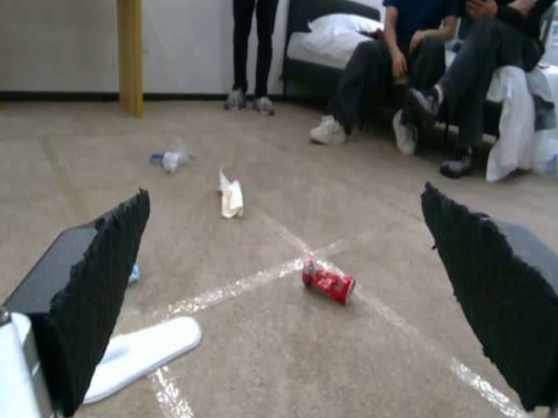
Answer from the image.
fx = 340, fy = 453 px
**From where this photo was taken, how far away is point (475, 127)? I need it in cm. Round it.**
The camera is 199 centimeters from point (475, 127).

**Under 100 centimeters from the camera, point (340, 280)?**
yes

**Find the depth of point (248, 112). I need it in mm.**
2722 millimeters from the camera.

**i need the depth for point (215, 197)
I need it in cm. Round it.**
Roughly 128 centimeters.

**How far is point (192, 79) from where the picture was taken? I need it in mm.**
Its depth is about 2722 millimeters.

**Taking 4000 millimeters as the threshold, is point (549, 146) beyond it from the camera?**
no

